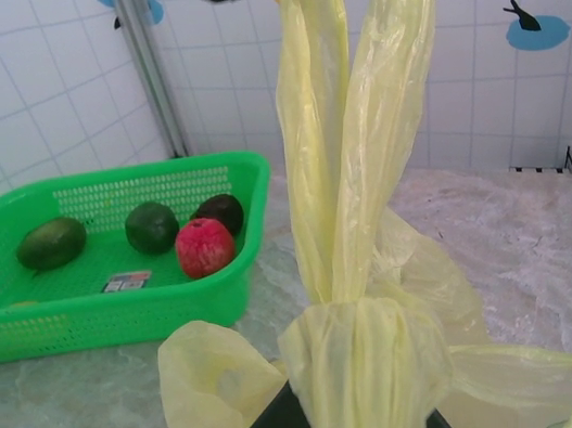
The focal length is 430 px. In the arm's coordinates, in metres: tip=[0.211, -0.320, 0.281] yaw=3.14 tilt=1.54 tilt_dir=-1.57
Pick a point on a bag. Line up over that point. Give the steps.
Bag: pixel (390, 345)
Spot straight below the gripper: (349, 319)
Offset right in the image ≈ 0.009 m
Offset up in the image ≈ -0.019 m
Image right, in the arm's axes = (cos(yaw), sin(yaw)) = (cos(3.14), sin(3.14)) = (-1.000, 0.002)
Image up, in the arm's axes = (-sin(yaw), cos(yaw)) = (-0.002, -1.000)
Move = offset right × image right + offset up × image up = 0.009 × (-1.000, 0.002) + (-0.019) × (-0.002, -1.000) = (-0.009, 0.019) m
Goal = tip + move = (0.211, -0.320) + (-0.009, 0.019) = (0.202, -0.301) m
Length of the move = √((-0.009)² + 0.019²) = 0.021 m
Lined up before the move (within 0.02 m)? 0.021 ≥ 0.02, so no
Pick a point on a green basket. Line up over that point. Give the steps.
Green basket: pixel (56, 311)
Spot straight below the gripper: (349, 319)
Offset right in the image ≈ -0.277 m
Offset up in the image ≈ 0.196 m
Image right, in the arm's axes = (cos(yaw), sin(yaw)) = (cos(3.14), sin(3.14)) = (-1.000, 0.002)
Image up, in the arm's axes = (-sin(yaw), cos(yaw)) = (-0.002, -1.000)
Move = offset right × image right + offset up × image up = -0.277 × (-1.000, 0.002) + 0.196 × (-0.002, -1.000) = (0.277, -0.197) m
Goal = tip + move = (0.211, -0.320) + (0.277, -0.197) = (0.488, -0.517) m
Length of the move = √(0.277² + (-0.197)²) = 0.340 m
Lined up before the move (within 0.02 m)? 0.340 ≥ 0.02, so no
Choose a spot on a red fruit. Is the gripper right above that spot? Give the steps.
Red fruit: pixel (204, 244)
Spot straight below the gripper: (349, 319)
Offset right in the image ≈ -0.189 m
Offset up in the image ≈ 0.316 m
Image right, in the arm's axes = (cos(yaw), sin(yaw)) = (cos(3.14), sin(3.14)) = (-1.000, 0.002)
Image up, in the arm's axes = (-sin(yaw), cos(yaw)) = (-0.002, -1.000)
Move = offset right × image right + offset up × image up = -0.189 × (-1.000, 0.002) + 0.316 × (-0.002, -1.000) = (0.188, -0.316) m
Goal = tip + move = (0.211, -0.320) + (0.188, -0.316) = (0.399, -0.636) m
Length of the move = √(0.188² + (-0.316)²) = 0.368 m
Lined up (within 0.02 m)? 0.368 ≥ 0.02, so no
